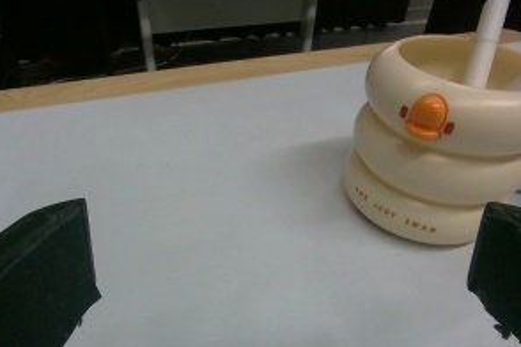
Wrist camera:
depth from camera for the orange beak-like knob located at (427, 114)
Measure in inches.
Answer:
7.1 inches.
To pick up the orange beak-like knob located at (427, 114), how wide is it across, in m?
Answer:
0.015 meters.
